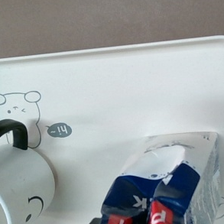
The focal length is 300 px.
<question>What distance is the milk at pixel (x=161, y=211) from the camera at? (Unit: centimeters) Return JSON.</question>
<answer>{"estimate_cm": 14.3}</answer>
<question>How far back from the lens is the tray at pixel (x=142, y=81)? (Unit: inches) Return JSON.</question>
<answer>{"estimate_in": 11.3}</answer>
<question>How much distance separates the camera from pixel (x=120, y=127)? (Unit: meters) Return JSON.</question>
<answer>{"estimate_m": 0.303}</answer>
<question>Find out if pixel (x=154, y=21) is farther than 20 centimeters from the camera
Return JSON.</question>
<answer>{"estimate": true}</answer>
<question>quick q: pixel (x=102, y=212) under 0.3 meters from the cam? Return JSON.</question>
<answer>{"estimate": true}</answer>
